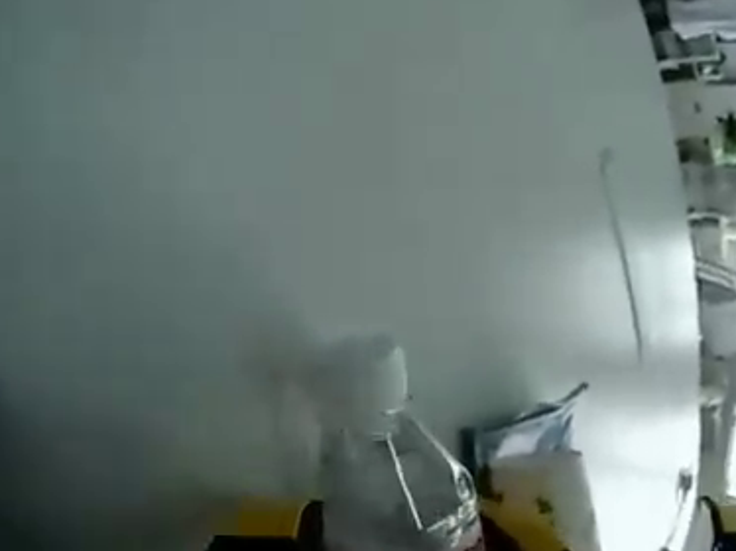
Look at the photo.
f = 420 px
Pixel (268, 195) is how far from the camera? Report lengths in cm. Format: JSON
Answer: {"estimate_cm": 14.6}
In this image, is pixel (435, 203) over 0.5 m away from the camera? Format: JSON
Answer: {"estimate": false}
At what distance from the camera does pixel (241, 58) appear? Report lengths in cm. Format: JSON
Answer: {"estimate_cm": 13.6}
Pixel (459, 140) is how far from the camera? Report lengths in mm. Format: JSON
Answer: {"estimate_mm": 216}
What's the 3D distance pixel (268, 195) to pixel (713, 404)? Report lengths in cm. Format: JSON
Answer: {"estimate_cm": 250.8}
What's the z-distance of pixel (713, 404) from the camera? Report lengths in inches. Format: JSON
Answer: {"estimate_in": 64.0}
